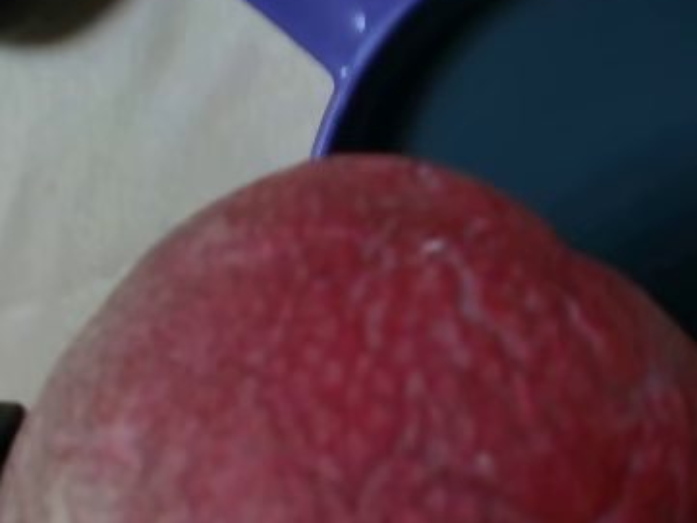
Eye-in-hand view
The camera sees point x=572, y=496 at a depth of 8 centimeters.
